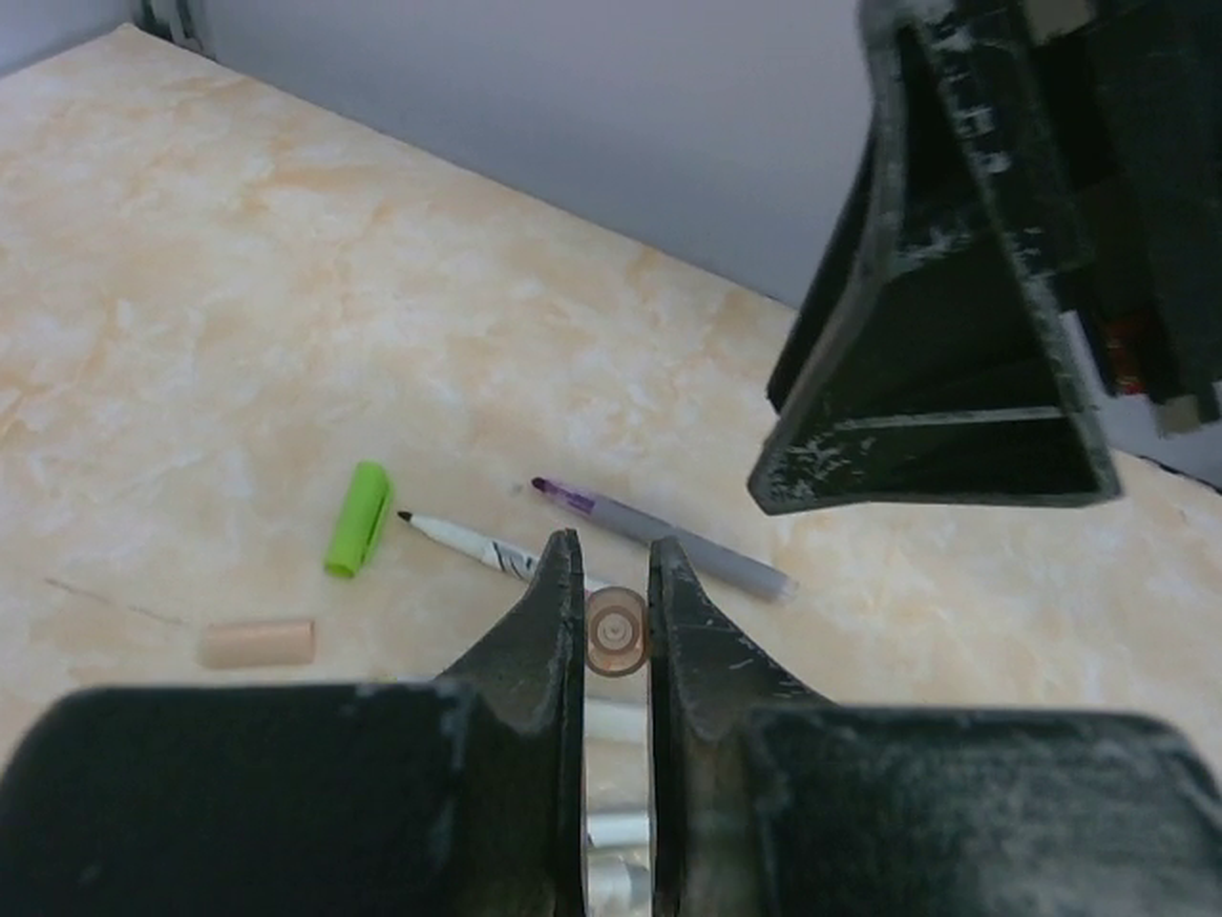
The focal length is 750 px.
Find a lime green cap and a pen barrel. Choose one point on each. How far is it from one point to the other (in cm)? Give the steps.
Lime green cap: pixel (371, 491), depth ≈ 26.2 cm
Pen barrel: pixel (728, 564), depth ≈ 27.4 cm
Difference across the image ≈ 13.0 cm
Depth difference = 27.4 - 26.2 = 1.2 cm
Straight-line distance = √(difference across the image² + depth difference²) = √(13.0² + 1.2²) = 13.1 cm
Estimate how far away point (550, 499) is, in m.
0.286
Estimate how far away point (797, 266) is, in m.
0.404
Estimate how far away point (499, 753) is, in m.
0.044
